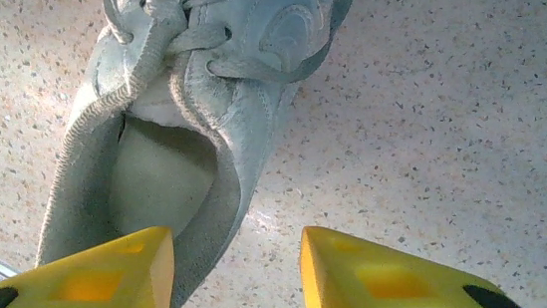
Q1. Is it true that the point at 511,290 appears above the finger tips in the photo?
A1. No.

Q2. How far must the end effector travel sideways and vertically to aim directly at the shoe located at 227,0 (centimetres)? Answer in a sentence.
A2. The lateral and vertical move bringing the gripper in line with the shoe located at 227,0 is 0.3cm left and 4.6cm up.

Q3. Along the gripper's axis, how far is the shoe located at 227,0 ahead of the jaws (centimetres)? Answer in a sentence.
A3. The shoe located at 227,0 lies ahead of the gripper tips, along the gripper axis, by 5.8cm.

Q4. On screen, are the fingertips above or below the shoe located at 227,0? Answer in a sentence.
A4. In the frame, the fingertips are below the shoe located at 227,0.

